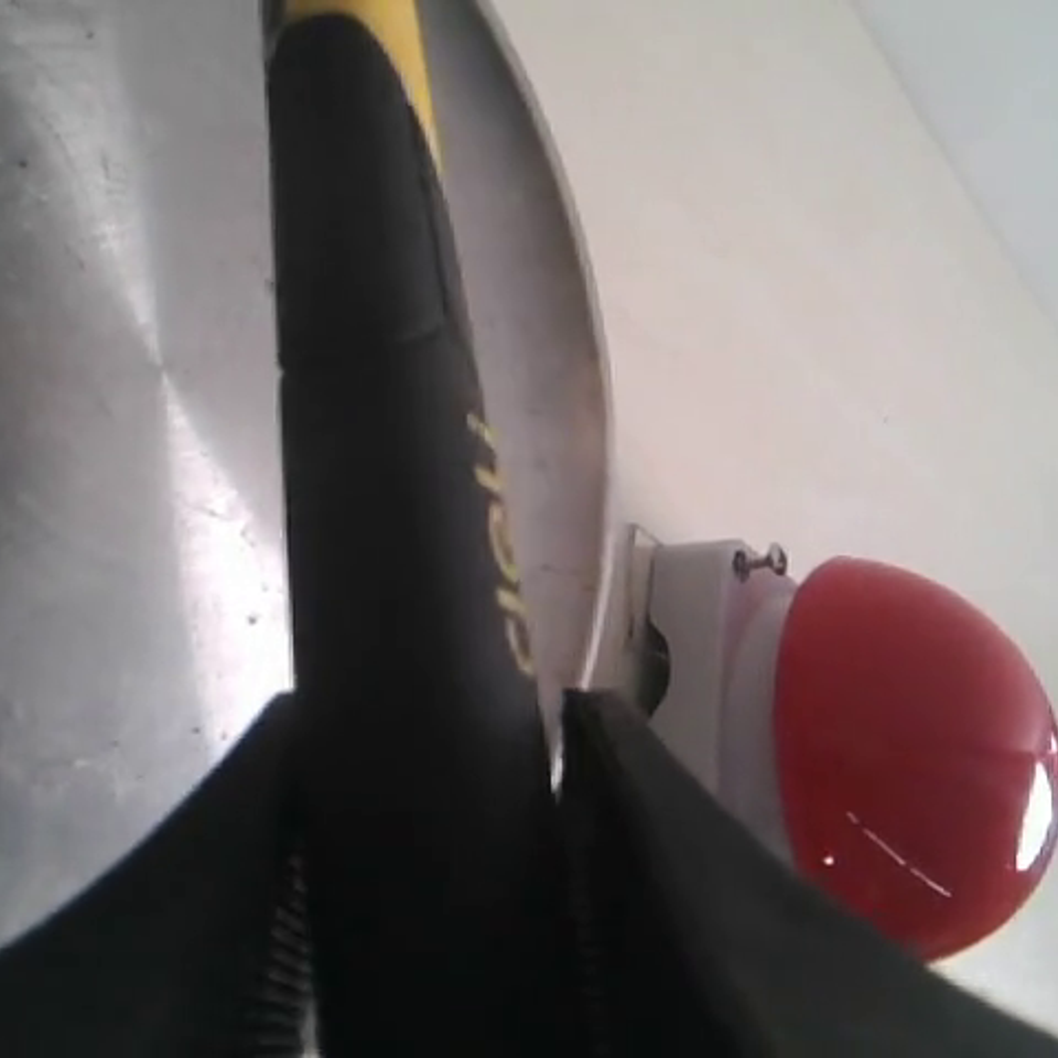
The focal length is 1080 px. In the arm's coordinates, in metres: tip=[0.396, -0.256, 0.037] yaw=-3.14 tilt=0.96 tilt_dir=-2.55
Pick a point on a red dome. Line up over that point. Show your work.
Red dome: pixel (922, 781)
Where the gripper would land: (160, 731)
Error right in the image ~ 0.141 m
Error up in the image ~ -0.016 m
Image right, in the arm's axes = (cos(yaw), sin(yaw)) = (cos(-3.14), sin(-3.14)) = (-1.000, -0.002)
Image up, in the arm's axes = (-sin(yaw), cos(yaw)) = (0.002, -1.000)
Move = error right * image right + error up * image up = 0.141 * (-1.000, -0.002) + (-0.016) * (0.002, -1.000) = (-0.141, 0.016) m
Target = tip + move = (0.396, -0.256) + (-0.141, 0.016) = (0.255, -0.240) m
Length of the move = sqrt((-0.141)**2 + 0.016**2) = 0.142 m
Lined up to begin with (within 0.02 m)? 0.142 >= 0.02, so no
